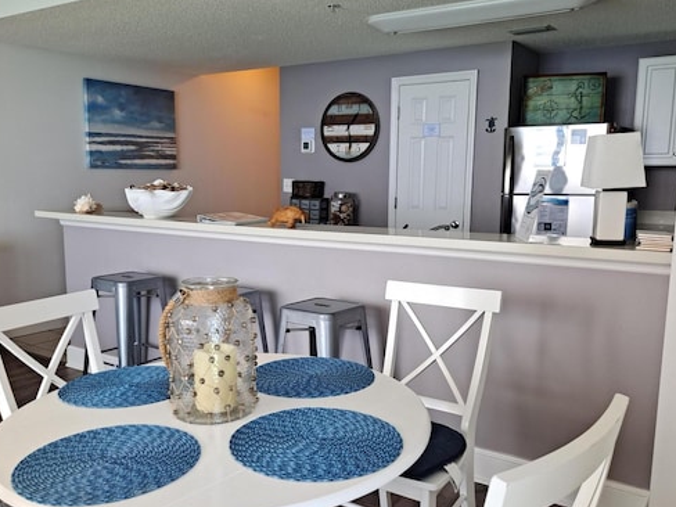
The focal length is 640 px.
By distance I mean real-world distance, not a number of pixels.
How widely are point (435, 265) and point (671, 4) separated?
93.1 inches

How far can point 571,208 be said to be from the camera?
4.62 m

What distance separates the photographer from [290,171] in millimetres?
6163

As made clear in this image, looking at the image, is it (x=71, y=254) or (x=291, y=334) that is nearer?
(x=291, y=334)

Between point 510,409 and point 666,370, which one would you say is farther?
point 510,409

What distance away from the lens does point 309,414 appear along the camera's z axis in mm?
1465

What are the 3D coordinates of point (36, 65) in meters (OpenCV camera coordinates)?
(-2.32, -1.44, 4.90)

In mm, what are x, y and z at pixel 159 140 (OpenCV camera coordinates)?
(-1616, -1022, 5773)

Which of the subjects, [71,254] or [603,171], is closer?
[603,171]

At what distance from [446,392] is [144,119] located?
13.3 feet

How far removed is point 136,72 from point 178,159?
847mm

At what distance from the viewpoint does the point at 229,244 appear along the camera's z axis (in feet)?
11.2

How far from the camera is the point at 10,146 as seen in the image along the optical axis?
4.78 metres

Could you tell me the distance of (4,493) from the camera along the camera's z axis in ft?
3.67

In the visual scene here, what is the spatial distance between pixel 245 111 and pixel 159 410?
554cm

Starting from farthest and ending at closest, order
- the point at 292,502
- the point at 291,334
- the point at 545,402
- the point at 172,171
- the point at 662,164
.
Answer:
1. the point at 172,171
2. the point at 662,164
3. the point at 291,334
4. the point at 545,402
5. the point at 292,502

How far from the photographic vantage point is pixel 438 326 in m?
2.71

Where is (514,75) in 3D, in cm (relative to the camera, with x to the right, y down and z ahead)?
(134, -135, 491)

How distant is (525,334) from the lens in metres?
2.52

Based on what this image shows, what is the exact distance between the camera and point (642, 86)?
15.4 feet

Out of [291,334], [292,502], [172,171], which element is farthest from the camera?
[172,171]

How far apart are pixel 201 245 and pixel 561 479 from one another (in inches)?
113

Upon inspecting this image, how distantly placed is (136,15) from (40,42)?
1239mm
